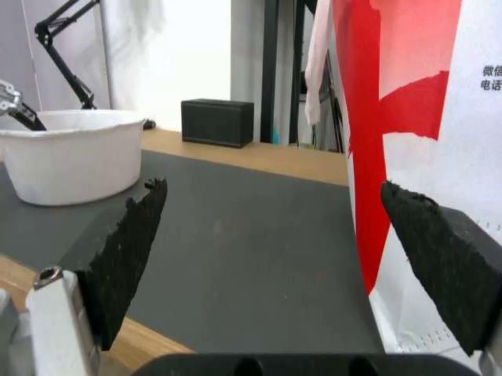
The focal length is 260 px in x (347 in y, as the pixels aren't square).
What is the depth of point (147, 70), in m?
0.95
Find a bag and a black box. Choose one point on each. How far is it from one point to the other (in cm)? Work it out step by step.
Bag: pixel (421, 61), depth ≈ 16.7 cm
Black box: pixel (209, 121), depth ≈ 77.0 cm
Difference in the image plane ≈ 25.4 cm
Depth difference = 77.0 − 16.7 = 60.3 cm
Total distance = √(difference in the image plane² + depth difference²) = √(25.4² + 60.3²) = 65.4 cm
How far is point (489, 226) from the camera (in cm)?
16.1
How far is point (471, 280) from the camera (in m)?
0.08
